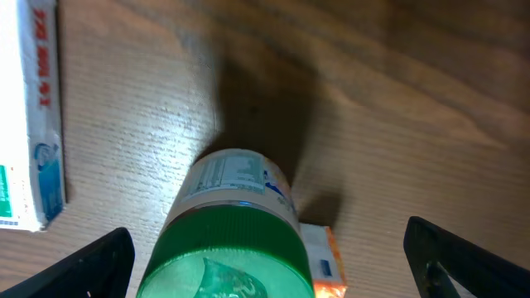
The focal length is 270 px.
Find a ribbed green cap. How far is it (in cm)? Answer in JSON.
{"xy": [228, 252], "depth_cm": 8.6}
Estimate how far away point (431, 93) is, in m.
0.154
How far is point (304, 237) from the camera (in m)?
0.168
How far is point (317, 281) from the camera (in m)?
0.136
